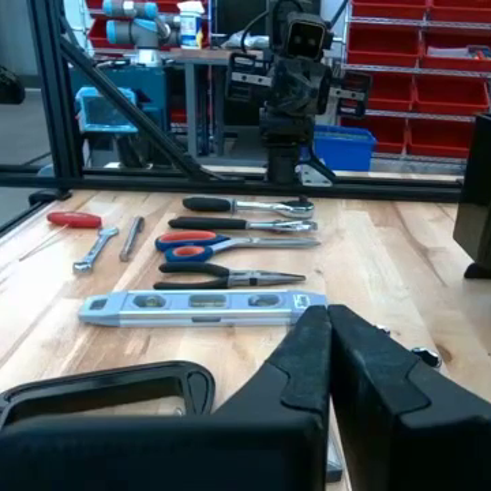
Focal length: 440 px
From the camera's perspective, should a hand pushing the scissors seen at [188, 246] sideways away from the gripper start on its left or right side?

Right.

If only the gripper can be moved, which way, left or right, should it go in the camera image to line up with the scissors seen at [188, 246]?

Left.

